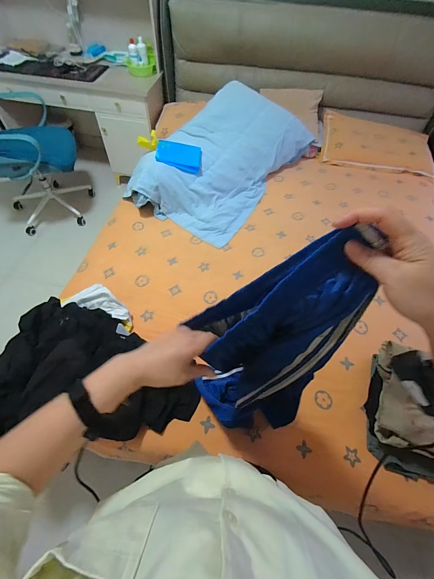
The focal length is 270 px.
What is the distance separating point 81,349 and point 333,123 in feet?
6.128

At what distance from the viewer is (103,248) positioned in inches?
45.22

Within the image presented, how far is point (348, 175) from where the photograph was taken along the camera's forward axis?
1501 millimetres

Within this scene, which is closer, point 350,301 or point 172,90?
point 350,301

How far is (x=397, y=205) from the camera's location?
1410 mm

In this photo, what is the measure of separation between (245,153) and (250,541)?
4.806 ft

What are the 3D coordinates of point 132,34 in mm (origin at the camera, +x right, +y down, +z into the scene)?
(-532, -1605, 1679)

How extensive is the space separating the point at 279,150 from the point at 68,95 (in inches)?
52.27

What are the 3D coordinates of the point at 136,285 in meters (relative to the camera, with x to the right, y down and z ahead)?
(-0.319, -0.017, 1.062)

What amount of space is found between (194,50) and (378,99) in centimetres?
116.7

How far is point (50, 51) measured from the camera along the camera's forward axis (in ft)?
5.613

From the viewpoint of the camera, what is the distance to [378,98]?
1652 millimetres

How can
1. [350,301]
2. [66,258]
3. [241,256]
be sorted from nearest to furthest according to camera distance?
[350,301]
[241,256]
[66,258]

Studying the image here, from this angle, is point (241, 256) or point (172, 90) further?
point (172, 90)

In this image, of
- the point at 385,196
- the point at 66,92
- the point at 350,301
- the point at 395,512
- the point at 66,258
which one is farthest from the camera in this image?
the point at 66,258

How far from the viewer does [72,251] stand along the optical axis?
2022 mm

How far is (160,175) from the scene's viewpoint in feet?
3.963

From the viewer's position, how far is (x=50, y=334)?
0.802 metres

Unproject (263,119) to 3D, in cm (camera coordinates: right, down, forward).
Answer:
(24.4, -90.1, 141.8)

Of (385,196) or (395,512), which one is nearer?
(395,512)

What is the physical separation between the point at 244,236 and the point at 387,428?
88.3 centimetres

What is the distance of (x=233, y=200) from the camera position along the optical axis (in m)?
1.331

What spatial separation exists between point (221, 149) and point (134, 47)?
0.896 metres
